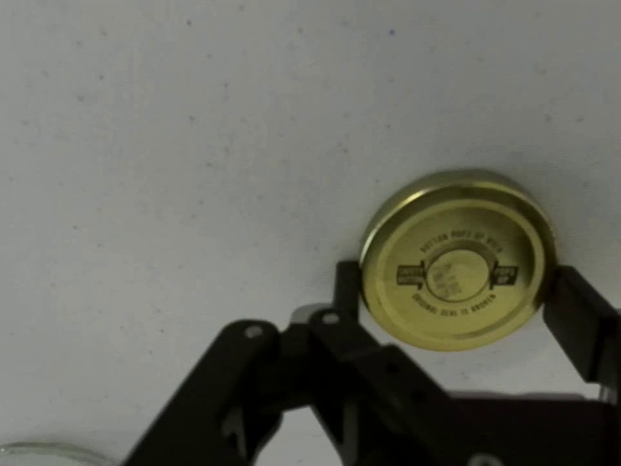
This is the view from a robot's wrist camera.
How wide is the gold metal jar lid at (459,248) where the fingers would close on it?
6.4 cm
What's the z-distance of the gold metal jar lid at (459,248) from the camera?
15.4 cm
